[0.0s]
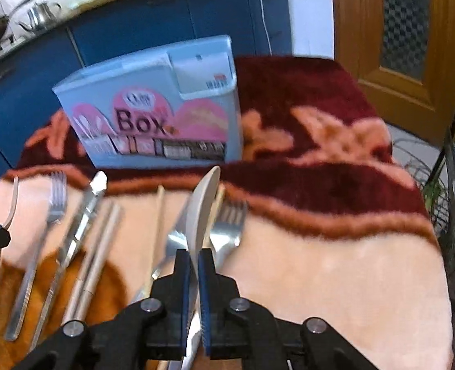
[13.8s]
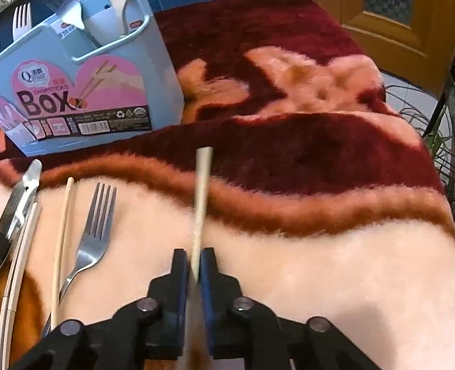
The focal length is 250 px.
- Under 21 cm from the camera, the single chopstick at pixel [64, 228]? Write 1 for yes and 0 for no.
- 1
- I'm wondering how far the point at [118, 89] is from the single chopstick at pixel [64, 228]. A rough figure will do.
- My estimate is 10 cm.
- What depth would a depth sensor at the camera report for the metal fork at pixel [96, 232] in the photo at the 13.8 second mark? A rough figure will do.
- Roughly 14 cm.
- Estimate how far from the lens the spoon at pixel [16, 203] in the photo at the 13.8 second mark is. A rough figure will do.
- About 15 cm.
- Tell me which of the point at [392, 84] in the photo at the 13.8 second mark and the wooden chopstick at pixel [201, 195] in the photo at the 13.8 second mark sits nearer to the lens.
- It's the wooden chopstick at pixel [201, 195] in the photo at the 13.8 second mark.
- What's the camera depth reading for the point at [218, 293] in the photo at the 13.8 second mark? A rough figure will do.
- The camera is 9 cm from the point at [218, 293] in the photo at the 13.8 second mark.
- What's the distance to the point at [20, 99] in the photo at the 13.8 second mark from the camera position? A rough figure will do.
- About 14 cm from the camera.
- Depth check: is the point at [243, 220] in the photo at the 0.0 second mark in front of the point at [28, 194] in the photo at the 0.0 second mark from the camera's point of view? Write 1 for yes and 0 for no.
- 1
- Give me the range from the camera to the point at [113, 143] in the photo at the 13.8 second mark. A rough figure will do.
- It's roughly 18 cm from the lens.
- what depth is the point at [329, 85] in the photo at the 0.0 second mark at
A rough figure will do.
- It's about 35 cm away.
